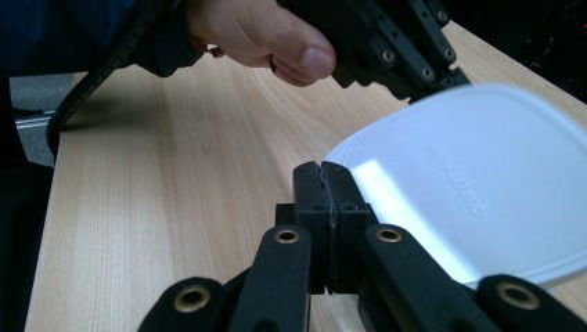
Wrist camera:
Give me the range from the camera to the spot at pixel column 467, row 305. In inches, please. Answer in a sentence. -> The camera is separated from the spot at pixel column 467, row 305 by 2.0 inches.
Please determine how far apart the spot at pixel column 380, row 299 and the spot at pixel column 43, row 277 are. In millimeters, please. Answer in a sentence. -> In the real scene, the spot at pixel column 380, row 299 and the spot at pixel column 43, row 277 are separated by 231 millimeters, point to point.
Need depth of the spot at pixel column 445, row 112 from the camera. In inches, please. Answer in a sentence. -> In this image, the depth of the spot at pixel column 445, row 112 is roughly 5.6 inches.
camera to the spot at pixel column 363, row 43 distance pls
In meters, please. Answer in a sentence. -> In this image, the depth of the spot at pixel column 363, row 43 is roughly 0.151 meters.
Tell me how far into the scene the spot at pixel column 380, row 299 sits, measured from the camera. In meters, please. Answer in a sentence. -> The distance from the camera to the spot at pixel column 380, row 299 is 0.067 meters.
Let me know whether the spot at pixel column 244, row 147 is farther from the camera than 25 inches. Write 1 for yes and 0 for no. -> 0
